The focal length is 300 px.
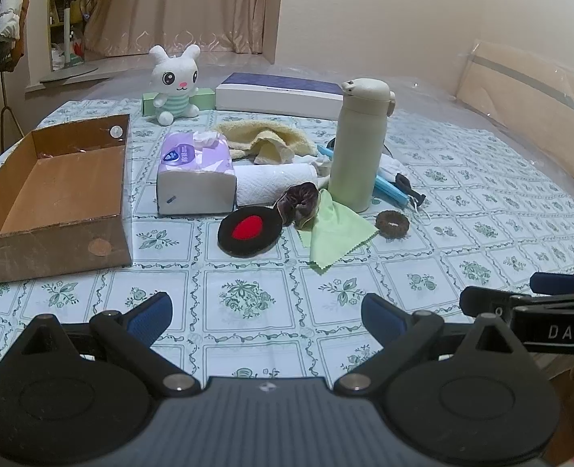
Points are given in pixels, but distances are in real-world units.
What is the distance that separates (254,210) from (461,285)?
276 millimetres

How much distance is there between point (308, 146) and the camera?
491mm

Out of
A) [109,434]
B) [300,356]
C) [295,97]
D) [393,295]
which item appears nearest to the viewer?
[109,434]

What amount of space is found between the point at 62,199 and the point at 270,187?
1.008 feet

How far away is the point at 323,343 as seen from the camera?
252 mm

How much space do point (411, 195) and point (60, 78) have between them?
1768 millimetres

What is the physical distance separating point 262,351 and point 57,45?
2162 mm

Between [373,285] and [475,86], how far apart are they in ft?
6.002

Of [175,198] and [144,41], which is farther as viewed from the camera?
[144,41]

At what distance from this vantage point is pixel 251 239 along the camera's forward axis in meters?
0.333

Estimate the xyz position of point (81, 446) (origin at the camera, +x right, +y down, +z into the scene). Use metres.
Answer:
(-0.036, 0.039, 0.034)

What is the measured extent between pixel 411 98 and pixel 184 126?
0.992m

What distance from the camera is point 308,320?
10.64 inches

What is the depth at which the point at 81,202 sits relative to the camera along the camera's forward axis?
34.6 cm

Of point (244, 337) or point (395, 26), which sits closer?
point (244, 337)

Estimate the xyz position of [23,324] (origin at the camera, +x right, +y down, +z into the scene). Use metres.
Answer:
(-0.254, 0.094, 0.199)

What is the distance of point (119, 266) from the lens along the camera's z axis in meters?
0.282

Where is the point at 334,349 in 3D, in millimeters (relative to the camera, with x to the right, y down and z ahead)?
(43, 102, 249)

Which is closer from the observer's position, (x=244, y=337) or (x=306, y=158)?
(x=244, y=337)

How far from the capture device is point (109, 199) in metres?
0.361

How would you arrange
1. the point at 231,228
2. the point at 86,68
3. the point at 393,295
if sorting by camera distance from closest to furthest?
the point at 393,295 → the point at 231,228 → the point at 86,68

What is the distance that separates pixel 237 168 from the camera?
0.393 m

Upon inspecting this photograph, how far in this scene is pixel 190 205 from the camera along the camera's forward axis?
355mm
